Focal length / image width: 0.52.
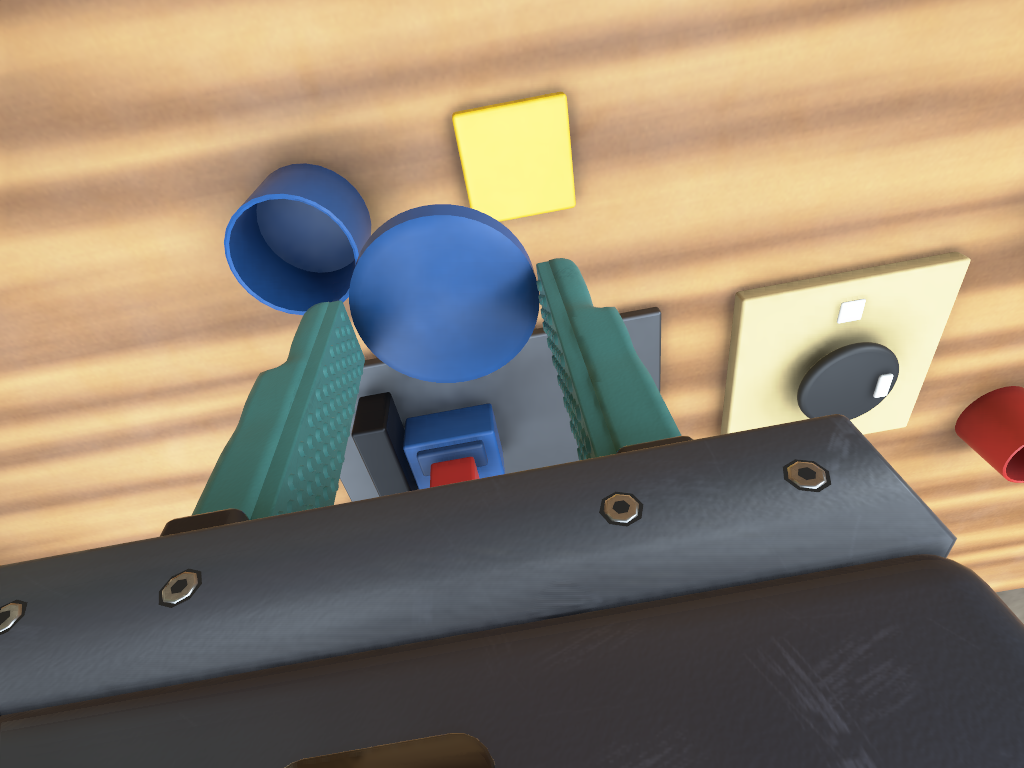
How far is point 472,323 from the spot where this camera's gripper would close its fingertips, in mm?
8

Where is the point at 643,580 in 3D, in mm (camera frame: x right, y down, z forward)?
(13, 19, 53)

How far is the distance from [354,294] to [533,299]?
48 millimetres

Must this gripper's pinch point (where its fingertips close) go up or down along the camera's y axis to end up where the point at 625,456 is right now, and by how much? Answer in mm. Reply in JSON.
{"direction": "down", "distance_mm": 29}

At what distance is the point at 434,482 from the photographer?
306mm

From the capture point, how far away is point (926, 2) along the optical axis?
23.8 cm

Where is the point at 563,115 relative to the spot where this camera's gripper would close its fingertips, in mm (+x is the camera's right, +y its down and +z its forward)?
(41, -101, 94)

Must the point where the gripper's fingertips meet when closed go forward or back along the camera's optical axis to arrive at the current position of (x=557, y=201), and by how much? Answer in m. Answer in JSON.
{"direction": "forward", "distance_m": 0.118}

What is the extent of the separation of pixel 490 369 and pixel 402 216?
5.0 centimetres

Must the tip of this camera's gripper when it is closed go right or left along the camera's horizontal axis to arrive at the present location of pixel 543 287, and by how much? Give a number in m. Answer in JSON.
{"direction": "right", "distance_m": 0.026}

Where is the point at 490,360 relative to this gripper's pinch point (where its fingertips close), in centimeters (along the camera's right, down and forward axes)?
(1.2, 1.3, 1.0)

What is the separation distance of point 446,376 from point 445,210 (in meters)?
0.048

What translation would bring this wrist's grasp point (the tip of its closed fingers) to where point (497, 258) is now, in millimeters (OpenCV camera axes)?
(14, -13, -9)

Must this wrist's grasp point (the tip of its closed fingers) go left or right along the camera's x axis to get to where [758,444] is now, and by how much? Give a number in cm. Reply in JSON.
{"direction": "right", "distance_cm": 4.7}

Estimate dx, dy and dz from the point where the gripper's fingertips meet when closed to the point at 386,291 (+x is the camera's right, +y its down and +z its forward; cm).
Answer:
(-1.5, -0.5, -0.7)

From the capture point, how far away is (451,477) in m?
0.307

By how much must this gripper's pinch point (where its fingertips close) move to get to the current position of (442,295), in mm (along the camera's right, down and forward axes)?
(-1, -4, -4)

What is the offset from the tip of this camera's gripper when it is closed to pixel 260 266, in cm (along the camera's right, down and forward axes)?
(-10.1, -3.6, 10.8)

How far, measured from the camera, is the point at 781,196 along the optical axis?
28.6 cm

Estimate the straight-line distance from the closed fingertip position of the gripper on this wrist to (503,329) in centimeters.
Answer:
1.7
